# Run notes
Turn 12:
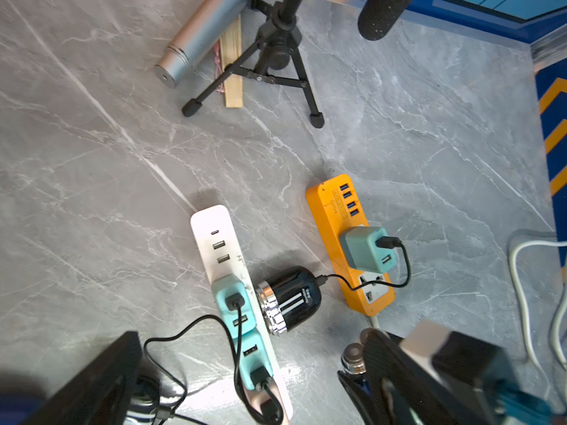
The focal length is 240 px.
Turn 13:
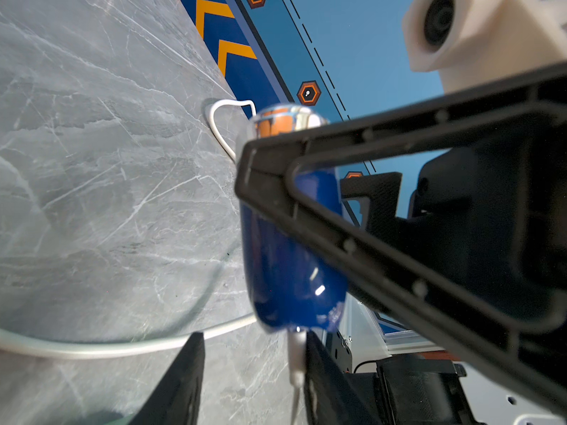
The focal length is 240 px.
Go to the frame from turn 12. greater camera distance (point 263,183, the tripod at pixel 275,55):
point 263,183
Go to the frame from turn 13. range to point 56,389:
11.5 cm
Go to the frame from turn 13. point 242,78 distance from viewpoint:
50.4 cm
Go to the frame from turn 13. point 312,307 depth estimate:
7.2 cm
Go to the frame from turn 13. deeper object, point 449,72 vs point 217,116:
point 217,116
